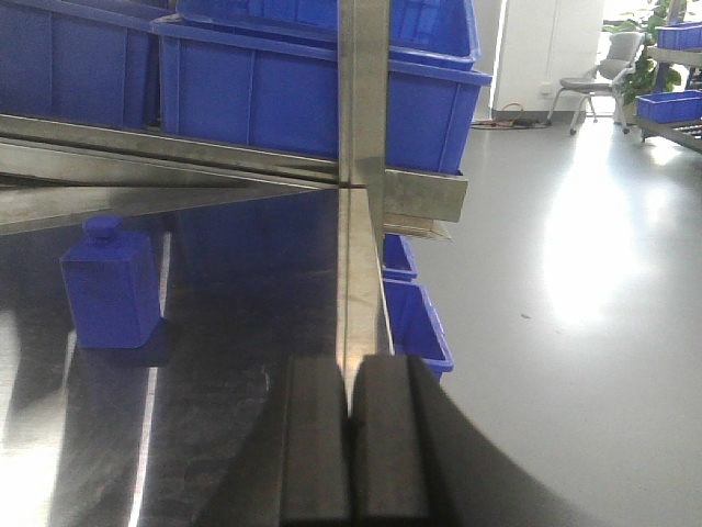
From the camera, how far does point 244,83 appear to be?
29.70 inches

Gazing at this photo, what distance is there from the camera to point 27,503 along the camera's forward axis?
25.4cm

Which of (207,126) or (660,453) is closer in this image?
(207,126)

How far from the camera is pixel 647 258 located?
2231mm

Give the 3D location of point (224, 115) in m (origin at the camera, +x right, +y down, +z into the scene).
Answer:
(-0.178, -0.181, 0.771)

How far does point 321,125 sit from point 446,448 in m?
0.727

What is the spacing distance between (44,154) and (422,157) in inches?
20.27

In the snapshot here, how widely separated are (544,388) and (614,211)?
1592 millimetres

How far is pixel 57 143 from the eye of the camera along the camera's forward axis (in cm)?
74.8

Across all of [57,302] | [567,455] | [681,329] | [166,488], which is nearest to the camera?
[166,488]

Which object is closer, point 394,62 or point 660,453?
point 394,62

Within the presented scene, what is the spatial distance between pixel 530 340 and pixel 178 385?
151.5 centimetres

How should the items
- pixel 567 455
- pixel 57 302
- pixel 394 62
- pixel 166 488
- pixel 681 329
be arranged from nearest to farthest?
pixel 166 488 → pixel 57 302 → pixel 394 62 → pixel 567 455 → pixel 681 329

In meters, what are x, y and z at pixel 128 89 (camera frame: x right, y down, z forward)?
(-0.325, -0.227, 0.804)

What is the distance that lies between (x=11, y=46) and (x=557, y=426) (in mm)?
1343

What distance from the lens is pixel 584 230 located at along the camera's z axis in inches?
98.96

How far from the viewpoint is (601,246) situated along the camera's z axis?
7.696 ft

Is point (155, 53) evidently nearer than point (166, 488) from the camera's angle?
No

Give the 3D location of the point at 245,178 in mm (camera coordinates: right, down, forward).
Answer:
(-145, -90, 751)

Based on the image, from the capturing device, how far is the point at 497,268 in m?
2.156

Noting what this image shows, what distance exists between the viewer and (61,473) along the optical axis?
272mm

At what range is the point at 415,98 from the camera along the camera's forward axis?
76.6 centimetres

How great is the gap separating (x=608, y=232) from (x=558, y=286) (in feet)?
2.132
